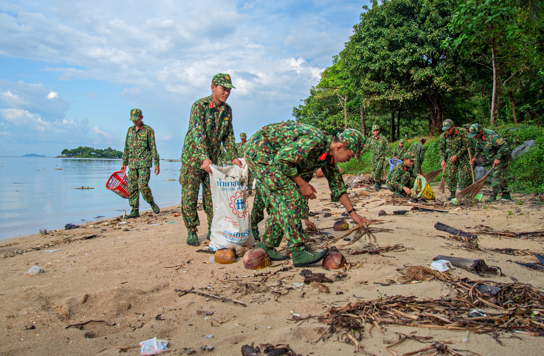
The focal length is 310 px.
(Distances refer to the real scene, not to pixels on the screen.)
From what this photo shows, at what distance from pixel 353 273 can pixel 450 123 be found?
6.09 m

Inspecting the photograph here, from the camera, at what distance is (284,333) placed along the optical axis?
1.98 metres

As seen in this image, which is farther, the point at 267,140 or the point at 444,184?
the point at 444,184

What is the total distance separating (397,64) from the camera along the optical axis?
16609mm

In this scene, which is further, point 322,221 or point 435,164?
point 435,164

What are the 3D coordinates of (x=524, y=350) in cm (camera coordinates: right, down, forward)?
(138, 94, 167)

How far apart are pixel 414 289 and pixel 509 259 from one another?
62.6 inches

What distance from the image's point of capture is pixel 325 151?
9.55 ft

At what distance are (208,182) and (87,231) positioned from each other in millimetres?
2895

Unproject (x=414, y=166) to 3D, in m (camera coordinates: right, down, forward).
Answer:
(5.41, -0.45, 11.62)

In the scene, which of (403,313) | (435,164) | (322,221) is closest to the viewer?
(403,313)

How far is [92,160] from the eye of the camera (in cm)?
5822

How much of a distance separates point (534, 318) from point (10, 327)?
3422 mm

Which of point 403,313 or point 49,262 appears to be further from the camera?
point 49,262

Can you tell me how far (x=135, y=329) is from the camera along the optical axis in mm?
2098

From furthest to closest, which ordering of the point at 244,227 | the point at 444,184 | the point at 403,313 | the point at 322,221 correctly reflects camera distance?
the point at 444,184
the point at 322,221
the point at 244,227
the point at 403,313

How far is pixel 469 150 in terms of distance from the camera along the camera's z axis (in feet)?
24.1

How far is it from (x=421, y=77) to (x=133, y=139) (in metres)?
15.0

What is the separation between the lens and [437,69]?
1588cm

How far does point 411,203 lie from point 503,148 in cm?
235

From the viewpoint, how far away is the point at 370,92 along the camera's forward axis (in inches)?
725

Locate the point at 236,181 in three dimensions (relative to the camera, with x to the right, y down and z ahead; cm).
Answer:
(-43, 4, 370)

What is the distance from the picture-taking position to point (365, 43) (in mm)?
17797
